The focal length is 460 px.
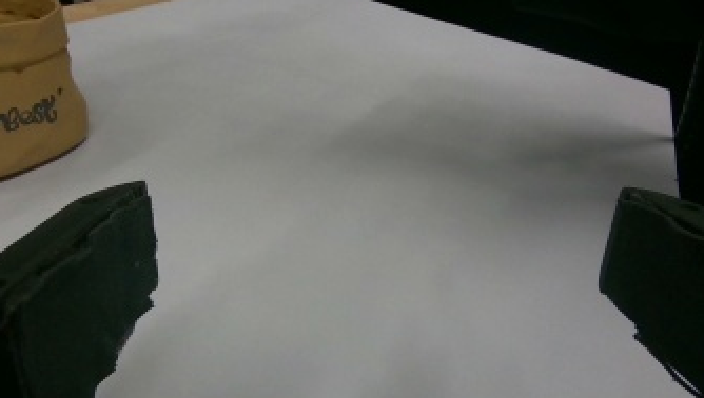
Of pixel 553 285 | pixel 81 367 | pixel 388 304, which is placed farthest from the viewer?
pixel 553 285

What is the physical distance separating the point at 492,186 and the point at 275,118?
0.497 ft

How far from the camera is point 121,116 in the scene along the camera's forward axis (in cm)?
29.0

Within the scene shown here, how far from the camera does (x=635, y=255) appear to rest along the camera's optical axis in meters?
0.083

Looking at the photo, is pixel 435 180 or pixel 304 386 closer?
pixel 304 386

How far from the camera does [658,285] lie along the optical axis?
0.078m

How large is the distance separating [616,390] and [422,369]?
80 millimetres

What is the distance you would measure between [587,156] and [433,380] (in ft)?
0.774

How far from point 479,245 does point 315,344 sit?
0.109m

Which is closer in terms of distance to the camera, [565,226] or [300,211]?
[300,211]

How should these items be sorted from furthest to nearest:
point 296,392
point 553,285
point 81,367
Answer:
point 553,285, point 296,392, point 81,367

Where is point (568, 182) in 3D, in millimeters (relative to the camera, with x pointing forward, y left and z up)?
(308, -143, 11)

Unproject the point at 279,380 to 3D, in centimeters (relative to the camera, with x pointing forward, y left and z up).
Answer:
(16.9, 2.7, -6.7)

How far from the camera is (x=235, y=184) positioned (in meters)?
0.254

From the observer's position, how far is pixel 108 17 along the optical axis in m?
0.420

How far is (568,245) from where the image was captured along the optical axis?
257 millimetres

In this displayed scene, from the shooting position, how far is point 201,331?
0.587ft

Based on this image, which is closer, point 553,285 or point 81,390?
point 81,390

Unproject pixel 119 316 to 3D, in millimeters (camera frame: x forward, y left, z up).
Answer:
(74, 38, -19)

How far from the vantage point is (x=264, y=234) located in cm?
22.6

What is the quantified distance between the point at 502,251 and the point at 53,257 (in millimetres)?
220

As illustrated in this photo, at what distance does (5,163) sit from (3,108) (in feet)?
0.095

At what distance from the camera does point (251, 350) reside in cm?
17.6
